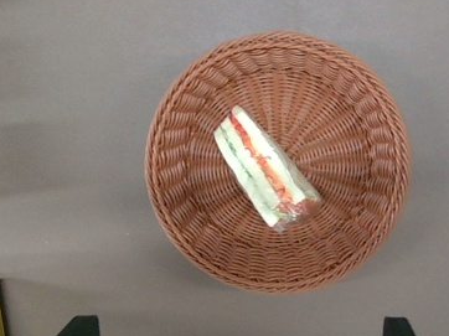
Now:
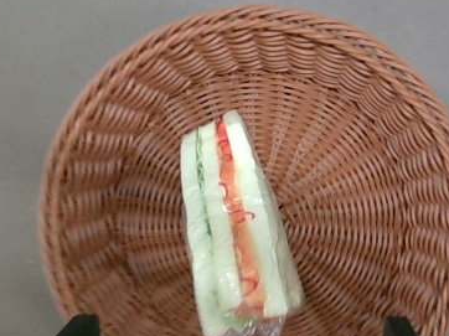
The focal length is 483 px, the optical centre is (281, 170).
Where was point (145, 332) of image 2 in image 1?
[239, 254]
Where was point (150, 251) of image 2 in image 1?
[222, 207]
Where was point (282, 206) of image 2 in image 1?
[286, 149]
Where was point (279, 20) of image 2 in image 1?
[241, 45]
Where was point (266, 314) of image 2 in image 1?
[295, 202]
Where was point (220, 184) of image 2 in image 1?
[245, 148]
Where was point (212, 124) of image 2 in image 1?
[227, 118]
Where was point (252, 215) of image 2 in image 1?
[269, 157]
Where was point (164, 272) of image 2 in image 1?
[235, 216]
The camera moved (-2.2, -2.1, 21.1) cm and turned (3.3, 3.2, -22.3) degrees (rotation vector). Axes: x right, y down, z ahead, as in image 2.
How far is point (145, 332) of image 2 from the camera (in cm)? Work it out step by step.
In image 1: (239, 254)
Lens distortion: small
Without the rotation = (239, 254) rotated by (-3.3, -3.2, 22.3) degrees = (177, 255)
Shift in y = 255 - 332 = -77 px
Pixels from centre = 255 - 170 = 85 px
Depth = (focal length * move down - pixels from centre * move ahead) / shift = (483 * (-2.1) - 85 * 21.1) / (-77) = (-1014.3 - 1793.5) / (-77) = -2807.8 / (-77) = 36.5 cm
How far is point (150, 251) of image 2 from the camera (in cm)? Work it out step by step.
In image 1: (222, 207)
Lens distortion: small
Without the rotation = (222, 207) rotated by (-3.3, -3.2, 22.3) degrees = (180, 204)
Shift in y = 204 - 251 = -47 px
Pixels from centre = 204 - 170 = 34 px
Depth = (focal length * move down - pixels from centre * move ahead) / shift = (483 * (-2.1) - 34 * 21.1) / (-47) = (-1014.3 - 717.4) / (-47) = -1731.7 / (-47) = 36.8 cm
